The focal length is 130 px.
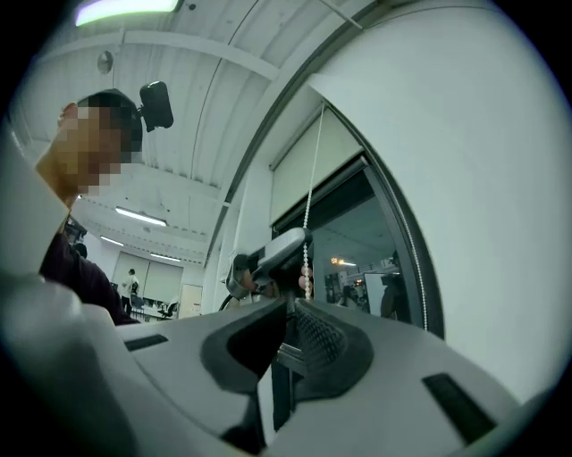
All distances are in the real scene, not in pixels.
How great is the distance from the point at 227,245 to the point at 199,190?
0.974m

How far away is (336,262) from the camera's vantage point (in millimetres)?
528

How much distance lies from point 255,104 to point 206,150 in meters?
0.791

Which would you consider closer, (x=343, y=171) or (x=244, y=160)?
(x=343, y=171)

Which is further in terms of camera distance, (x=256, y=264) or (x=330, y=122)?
(x=330, y=122)

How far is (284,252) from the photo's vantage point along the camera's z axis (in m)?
0.177

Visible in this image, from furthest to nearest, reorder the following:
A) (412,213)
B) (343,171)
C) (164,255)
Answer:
(164,255) → (343,171) → (412,213)

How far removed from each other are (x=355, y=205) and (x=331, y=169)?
230 mm

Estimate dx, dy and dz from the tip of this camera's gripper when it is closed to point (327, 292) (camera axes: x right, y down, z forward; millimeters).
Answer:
(171, 214, 416)

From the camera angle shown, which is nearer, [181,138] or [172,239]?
[181,138]

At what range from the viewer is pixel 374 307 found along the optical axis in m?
0.355

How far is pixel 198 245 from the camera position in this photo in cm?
349.9

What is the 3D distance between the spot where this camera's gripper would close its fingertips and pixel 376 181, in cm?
50.6

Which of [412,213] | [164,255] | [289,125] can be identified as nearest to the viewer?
[412,213]

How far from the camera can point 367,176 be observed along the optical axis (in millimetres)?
458

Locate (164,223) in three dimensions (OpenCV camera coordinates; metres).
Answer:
(-2.340, -0.094, 2.019)

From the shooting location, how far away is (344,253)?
0.508 m

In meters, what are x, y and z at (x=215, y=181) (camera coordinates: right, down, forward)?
(-1.043, -0.679, 1.757)

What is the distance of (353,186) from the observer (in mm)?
531

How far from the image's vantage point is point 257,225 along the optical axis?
3.056 feet

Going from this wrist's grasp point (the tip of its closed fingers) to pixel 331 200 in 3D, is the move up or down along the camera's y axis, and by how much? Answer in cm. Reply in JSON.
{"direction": "up", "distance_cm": 18.9}

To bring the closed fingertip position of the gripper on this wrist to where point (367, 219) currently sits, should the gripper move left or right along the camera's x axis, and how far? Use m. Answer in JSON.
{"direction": "right", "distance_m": 0.301}

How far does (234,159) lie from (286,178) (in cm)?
75.3

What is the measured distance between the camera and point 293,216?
31.37 inches

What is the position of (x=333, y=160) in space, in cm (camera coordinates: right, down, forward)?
(22.5, -33.9, 60.8)

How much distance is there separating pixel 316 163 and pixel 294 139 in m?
0.465

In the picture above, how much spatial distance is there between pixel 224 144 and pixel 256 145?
1.243 feet
